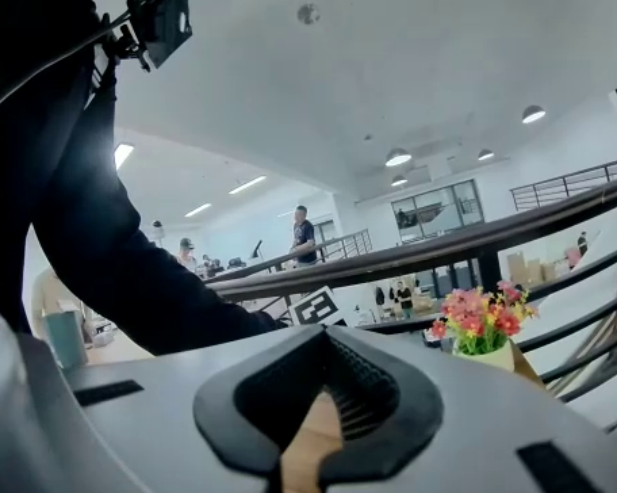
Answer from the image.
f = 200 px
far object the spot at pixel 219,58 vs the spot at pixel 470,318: The spot at pixel 219,58
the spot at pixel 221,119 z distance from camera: 1.71 metres
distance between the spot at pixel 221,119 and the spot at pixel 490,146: 7.65 metres
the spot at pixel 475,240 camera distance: 0.41 metres
